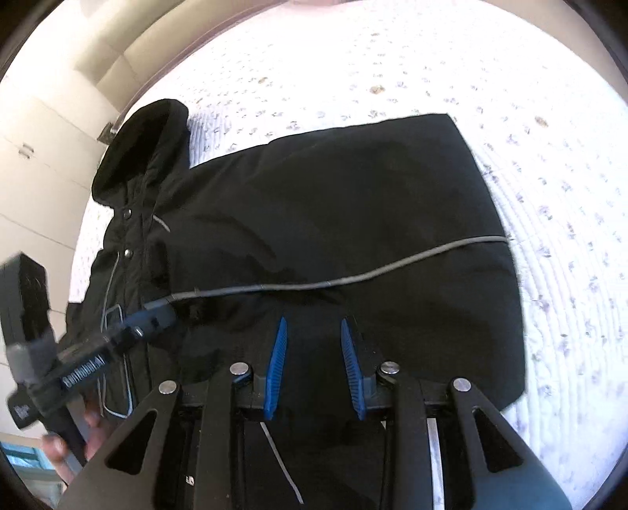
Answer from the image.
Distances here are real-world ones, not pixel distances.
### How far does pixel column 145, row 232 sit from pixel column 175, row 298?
approx 190 millimeters

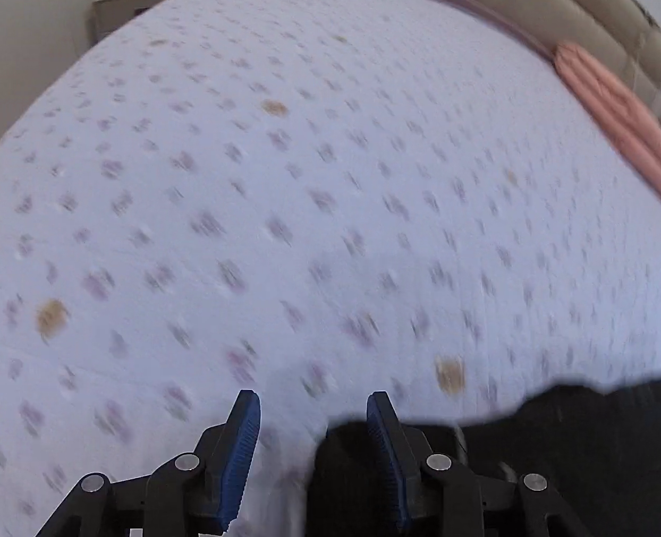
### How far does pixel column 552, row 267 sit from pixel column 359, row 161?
approx 204 millimeters

